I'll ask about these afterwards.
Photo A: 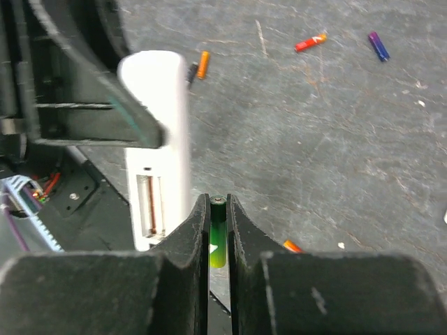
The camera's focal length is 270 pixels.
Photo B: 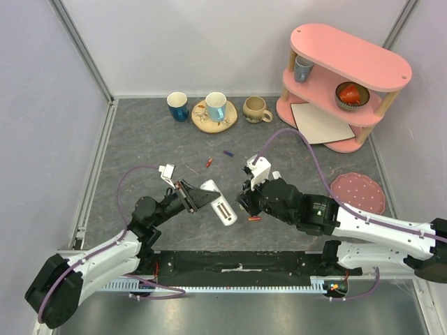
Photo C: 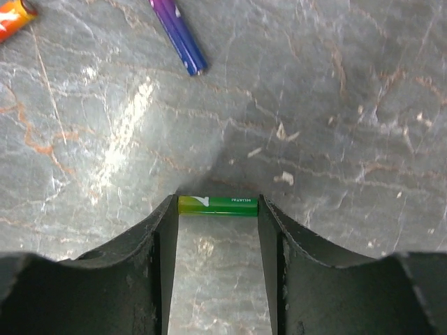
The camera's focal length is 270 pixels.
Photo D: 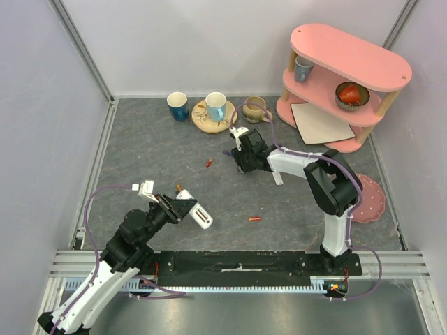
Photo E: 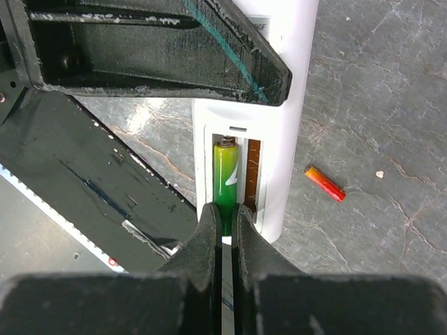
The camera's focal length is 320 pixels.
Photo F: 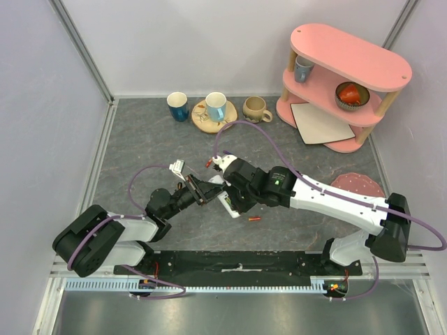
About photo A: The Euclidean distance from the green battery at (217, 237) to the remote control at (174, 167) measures 5.0 cm.
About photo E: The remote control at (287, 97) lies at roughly 10.8 cm from the camera.
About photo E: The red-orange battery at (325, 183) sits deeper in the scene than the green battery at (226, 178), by 15.4 cm.
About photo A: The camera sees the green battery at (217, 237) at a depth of 14.9 cm.
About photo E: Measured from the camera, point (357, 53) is 26.1 cm away.
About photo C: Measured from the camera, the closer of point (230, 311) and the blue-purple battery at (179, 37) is the blue-purple battery at (179, 37).
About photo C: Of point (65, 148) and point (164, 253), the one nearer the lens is point (164, 253).
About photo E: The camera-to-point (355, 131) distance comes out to 27.9 cm.
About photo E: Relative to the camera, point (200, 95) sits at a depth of 10.9 cm.
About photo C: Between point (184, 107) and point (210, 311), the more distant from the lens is point (210, 311).
